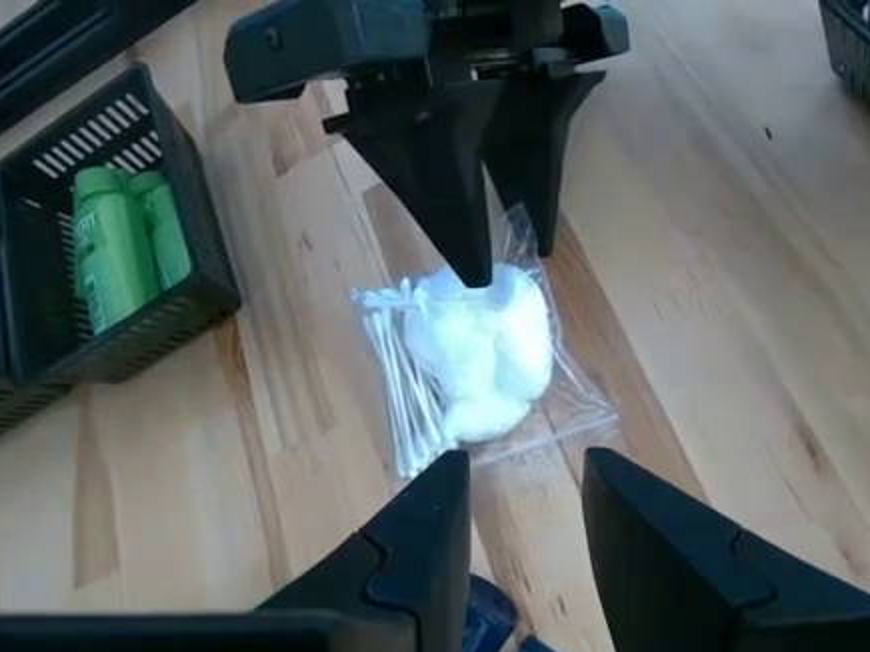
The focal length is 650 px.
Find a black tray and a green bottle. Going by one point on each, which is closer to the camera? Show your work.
Black tray: at (123, 131), depth ≈ 37.3 cm
Green bottle: at (117, 289), depth ≈ 31.9 cm
Depths: 31.9 < 37.3
Closer: green bottle
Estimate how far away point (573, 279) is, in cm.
28.5
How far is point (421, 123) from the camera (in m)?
0.21
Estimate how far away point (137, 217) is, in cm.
33.7
